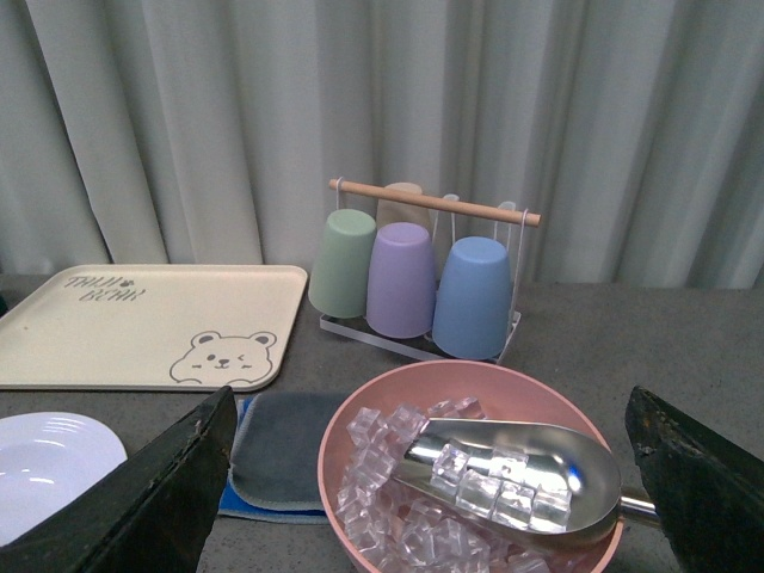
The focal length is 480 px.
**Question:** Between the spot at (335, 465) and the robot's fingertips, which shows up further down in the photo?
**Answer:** The spot at (335, 465)

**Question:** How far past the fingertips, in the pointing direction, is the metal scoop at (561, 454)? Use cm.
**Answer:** 14.4 cm

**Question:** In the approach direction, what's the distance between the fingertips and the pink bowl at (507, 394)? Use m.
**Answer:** 0.225 m

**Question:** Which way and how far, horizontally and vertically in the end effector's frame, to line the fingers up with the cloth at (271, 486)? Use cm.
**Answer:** 10.2 cm left; 27.1 cm down

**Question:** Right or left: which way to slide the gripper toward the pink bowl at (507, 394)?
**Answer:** Right

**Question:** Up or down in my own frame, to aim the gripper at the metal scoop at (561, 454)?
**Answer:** Down

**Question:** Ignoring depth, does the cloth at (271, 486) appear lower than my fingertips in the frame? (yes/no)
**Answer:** Yes

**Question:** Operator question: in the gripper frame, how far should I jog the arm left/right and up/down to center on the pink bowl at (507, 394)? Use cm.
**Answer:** 9.6 cm right; 20.2 cm down

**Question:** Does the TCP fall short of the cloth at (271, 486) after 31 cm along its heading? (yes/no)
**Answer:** No

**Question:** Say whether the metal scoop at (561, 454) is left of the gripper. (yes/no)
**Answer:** No

